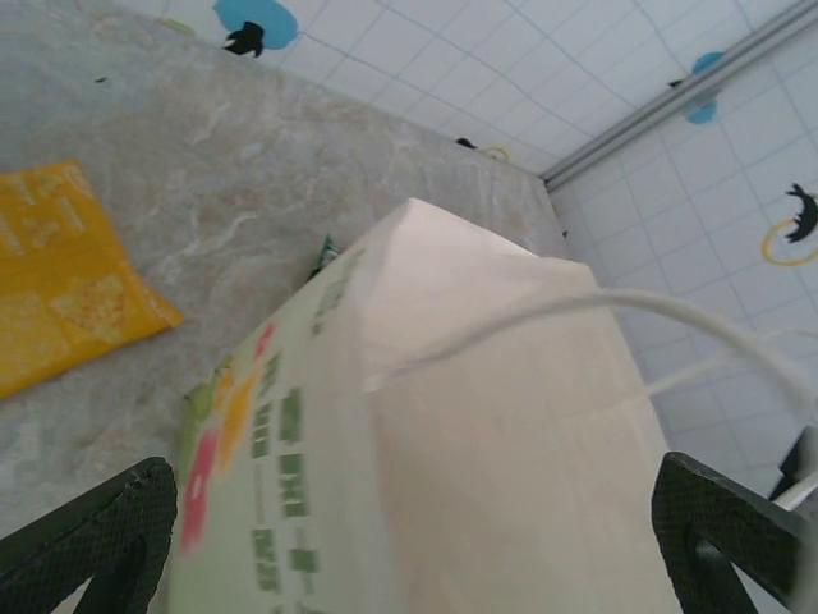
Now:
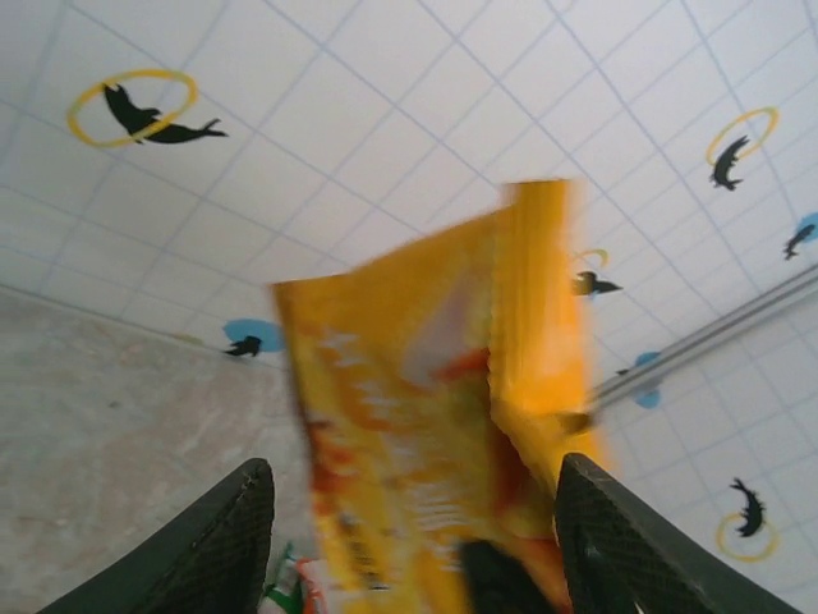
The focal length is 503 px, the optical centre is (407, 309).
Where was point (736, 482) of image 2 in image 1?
[794, 188]
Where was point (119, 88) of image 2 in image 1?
out of view
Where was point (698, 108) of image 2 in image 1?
out of view
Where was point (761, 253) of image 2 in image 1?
out of view
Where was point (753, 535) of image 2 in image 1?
[803, 239]
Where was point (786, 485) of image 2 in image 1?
out of view
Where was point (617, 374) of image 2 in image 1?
[669, 86]
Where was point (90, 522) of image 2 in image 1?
[107, 198]
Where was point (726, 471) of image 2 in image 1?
[784, 178]
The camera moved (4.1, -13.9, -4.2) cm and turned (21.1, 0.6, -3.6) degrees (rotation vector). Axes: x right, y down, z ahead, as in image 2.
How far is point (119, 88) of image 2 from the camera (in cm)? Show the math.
Match in image 1: out of view, so can't triangulate
Estimated depth ≈ 38.1 cm
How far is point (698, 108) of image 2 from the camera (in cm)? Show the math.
Match in image 1: out of view, so can't triangulate
Estimated depth ≈ 50.2 cm
